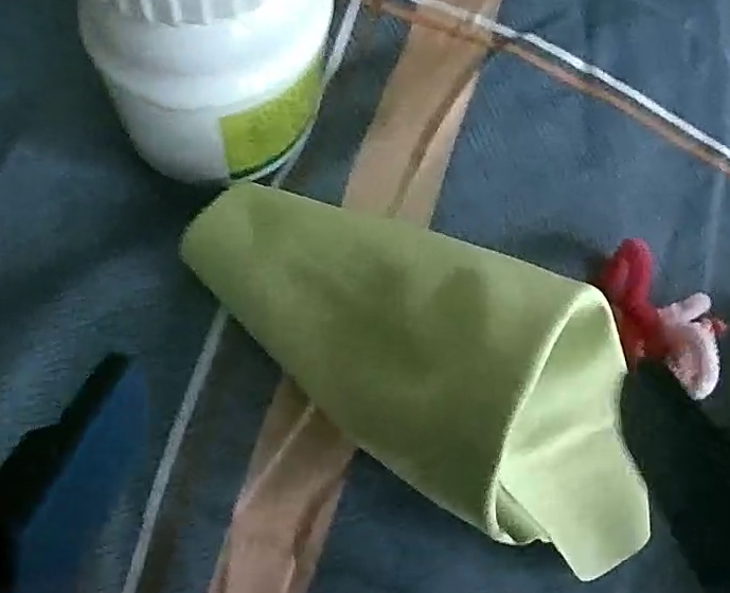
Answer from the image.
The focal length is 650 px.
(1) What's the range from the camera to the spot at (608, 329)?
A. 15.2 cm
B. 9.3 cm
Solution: A
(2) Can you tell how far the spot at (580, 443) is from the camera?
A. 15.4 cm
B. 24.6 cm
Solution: A
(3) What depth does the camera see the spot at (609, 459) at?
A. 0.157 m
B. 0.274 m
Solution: A
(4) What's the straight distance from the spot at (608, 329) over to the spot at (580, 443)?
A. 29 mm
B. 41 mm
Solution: A
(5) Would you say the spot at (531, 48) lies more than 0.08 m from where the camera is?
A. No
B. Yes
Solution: B
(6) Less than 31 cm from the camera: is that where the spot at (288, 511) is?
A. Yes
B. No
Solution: A
